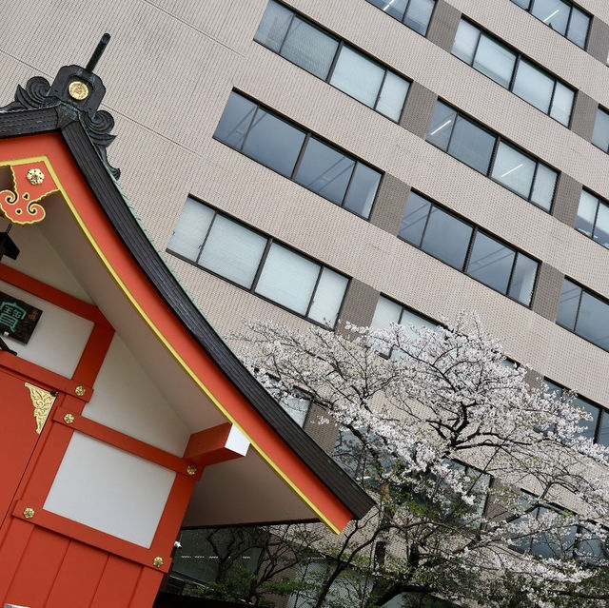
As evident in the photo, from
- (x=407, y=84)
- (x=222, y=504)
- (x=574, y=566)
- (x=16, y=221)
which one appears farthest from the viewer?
(x=407, y=84)

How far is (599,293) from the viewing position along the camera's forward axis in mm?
23469

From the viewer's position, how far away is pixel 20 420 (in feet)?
19.4

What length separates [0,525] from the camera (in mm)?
5652

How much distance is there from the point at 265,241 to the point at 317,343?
300cm

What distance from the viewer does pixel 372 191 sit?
66.5ft

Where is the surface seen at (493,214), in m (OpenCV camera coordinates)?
(5.45, -2.58, 21.95)

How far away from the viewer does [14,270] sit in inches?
243

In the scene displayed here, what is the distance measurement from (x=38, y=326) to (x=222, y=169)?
12.5 metres

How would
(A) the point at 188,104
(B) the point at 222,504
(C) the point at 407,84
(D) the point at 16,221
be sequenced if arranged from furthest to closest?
(C) the point at 407,84 → (A) the point at 188,104 → (B) the point at 222,504 → (D) the point at 16,221

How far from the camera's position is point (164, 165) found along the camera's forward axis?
17.5m

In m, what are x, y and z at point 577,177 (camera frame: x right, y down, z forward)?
(8.55, -3.97, 23.86)

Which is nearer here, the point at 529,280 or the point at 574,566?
the point at 574,566

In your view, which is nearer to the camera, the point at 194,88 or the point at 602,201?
the point at 194,88

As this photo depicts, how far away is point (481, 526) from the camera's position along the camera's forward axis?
17.3 metres

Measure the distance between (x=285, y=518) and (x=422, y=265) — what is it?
14.5 meters

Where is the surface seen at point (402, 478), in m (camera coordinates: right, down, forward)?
(1.68, 2.97, 12.97)

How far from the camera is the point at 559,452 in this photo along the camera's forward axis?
53.5 ft

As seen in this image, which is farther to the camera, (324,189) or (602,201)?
(602,201)

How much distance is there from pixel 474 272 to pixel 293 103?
6890 millimetres

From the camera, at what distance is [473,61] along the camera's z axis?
2295 cm

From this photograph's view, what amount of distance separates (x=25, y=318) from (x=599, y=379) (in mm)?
20038

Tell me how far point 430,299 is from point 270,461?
582 inches
